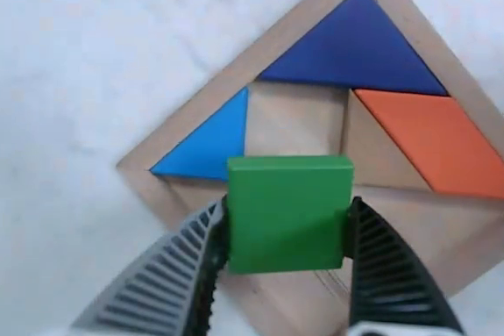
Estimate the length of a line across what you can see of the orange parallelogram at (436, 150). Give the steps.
Physical size: about 2.5 cm
Opposite edges: (415, 168), (472, 122)
Size in pixels = sqrt((472 - 415)^2 + (168 - 122)^2) = 73 px
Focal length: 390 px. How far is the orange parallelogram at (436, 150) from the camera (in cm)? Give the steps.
Depth = focal length * physical size / size in pixels = 390 * 2.5 / 73 = 13.4 cm
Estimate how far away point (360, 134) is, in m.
0.150
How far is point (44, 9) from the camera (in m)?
0.154
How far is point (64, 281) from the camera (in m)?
0.168
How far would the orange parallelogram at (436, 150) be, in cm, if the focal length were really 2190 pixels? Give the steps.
Depth = focal length * physical size / size in pixels = 2190 * 2.5 / 73 = 75.0 cm
